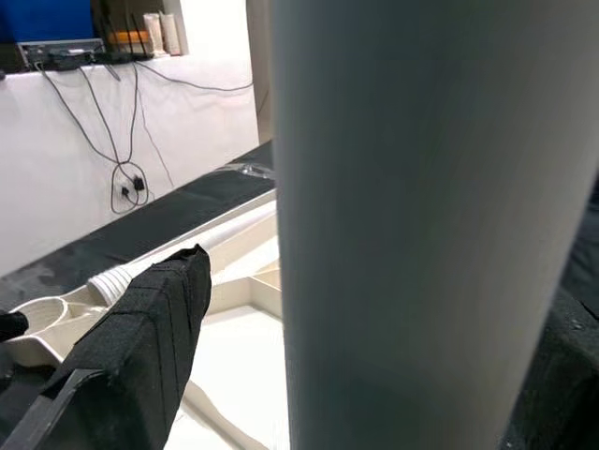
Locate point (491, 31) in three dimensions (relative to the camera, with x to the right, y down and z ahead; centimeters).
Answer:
(1.9, -1.9, 3.8)

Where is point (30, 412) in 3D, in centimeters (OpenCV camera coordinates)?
(-3.9, 2.8, 5.5)

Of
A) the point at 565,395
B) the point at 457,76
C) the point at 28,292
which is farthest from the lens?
the point at 28,292

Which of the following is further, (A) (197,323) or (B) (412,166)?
(A) (197,323)

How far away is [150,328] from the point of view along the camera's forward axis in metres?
0.07

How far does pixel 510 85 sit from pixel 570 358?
0.05m

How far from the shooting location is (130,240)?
1.614 ft

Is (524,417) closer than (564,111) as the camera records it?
No

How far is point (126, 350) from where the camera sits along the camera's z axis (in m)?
0.06

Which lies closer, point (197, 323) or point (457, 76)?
point (457, 76)

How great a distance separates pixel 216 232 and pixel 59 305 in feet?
0.57

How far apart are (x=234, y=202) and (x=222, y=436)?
0.38m

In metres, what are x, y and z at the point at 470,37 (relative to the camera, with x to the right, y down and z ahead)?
(0.017, -0.018, 0.038)

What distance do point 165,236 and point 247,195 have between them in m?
0.16

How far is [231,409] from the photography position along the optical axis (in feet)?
0.90

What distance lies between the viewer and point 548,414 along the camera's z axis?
2.55 inches

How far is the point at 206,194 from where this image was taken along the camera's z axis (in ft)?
2.02

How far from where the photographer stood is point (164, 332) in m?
0.07

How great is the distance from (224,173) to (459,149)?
0.68 m

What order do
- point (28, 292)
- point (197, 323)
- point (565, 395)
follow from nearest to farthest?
1. point (565, 395)
2. point (197, 323)
3. point (28, 292)

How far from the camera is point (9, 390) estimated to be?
0.971 ft

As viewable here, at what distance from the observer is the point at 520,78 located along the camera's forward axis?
0.131ft
